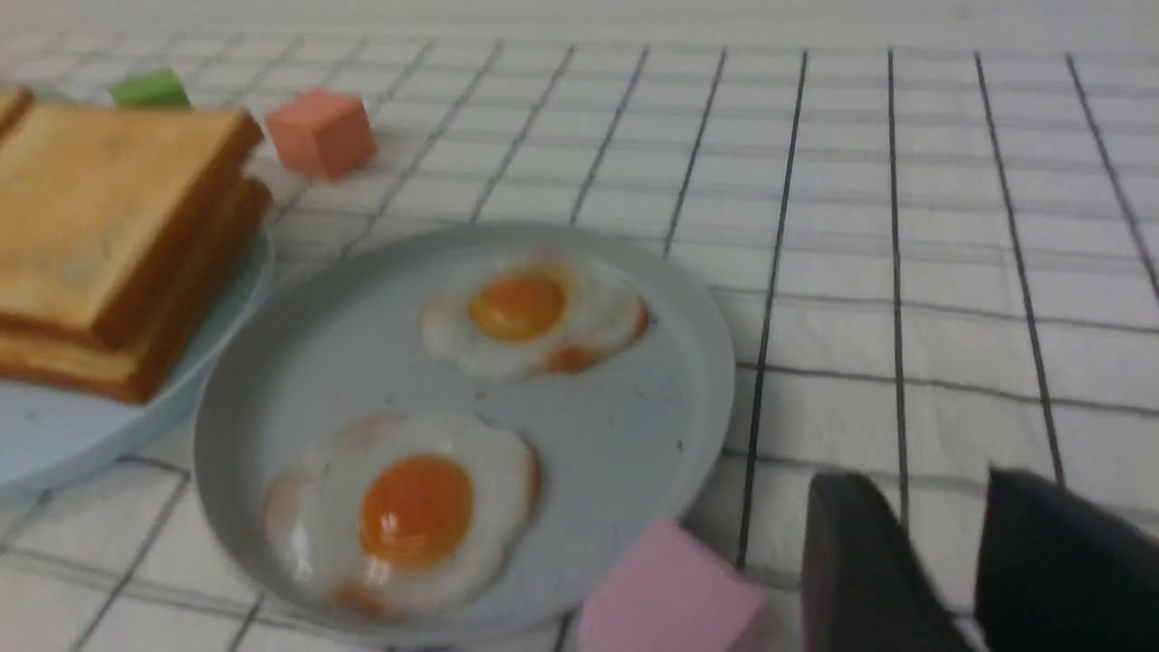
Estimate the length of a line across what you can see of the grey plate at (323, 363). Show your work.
Real size ~ 17.7 cm
Opposite edges: (207, 520), (731, 345)
Size in the image = sqrt((731 - 207)**2 + (520 - 345)**2) = 552 px
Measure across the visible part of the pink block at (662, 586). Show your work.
Real size ~ 3.8 cm
Opposite edges: (600, 586), (757, 586)
Size in the image = 757 - 600 = 157 px
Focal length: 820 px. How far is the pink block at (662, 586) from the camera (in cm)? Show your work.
Distance from the camera = focal length * real size / size in the image = 820 * 3.8 / 157 = 19.8 cm
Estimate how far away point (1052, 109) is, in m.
0.416
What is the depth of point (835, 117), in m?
0.426
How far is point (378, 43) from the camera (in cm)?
53.2
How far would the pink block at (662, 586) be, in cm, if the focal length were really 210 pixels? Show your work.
Distance from the camera = focal length * real size / size in the image = 210 * 3.8 / 157 = 5.1 cm
